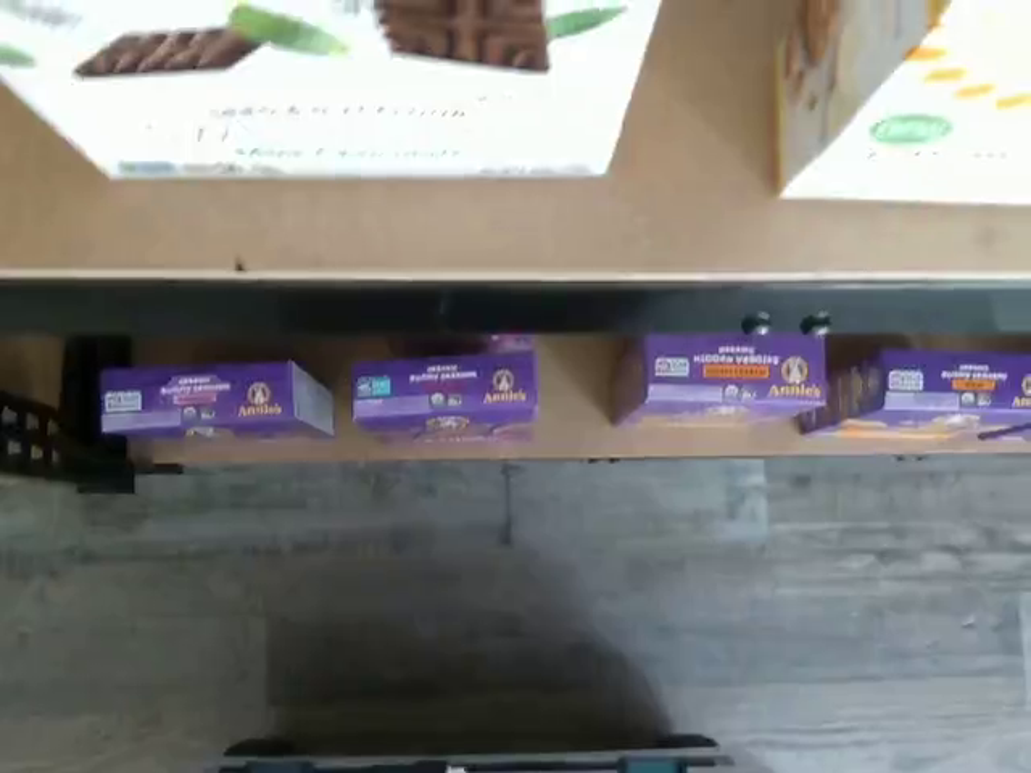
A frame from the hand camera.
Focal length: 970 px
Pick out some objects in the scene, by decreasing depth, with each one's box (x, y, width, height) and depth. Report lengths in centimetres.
1. purple snack box: [799, 349, 232, 91]; 75.0 cm
2. purple snack box: [614, 333, 212, 94]; 73.3 cm
3. purple snack box: [353, 351, 185, 90]; 72.7 cm
4. purple snack box: [101, 361, 232, 75]; 72.1 cm
5. white and yellow box: [0, 0, 660, 177]; 22.0 cm
6. white and yellow box: [776, 0, 255, 205]; 21.7 cm

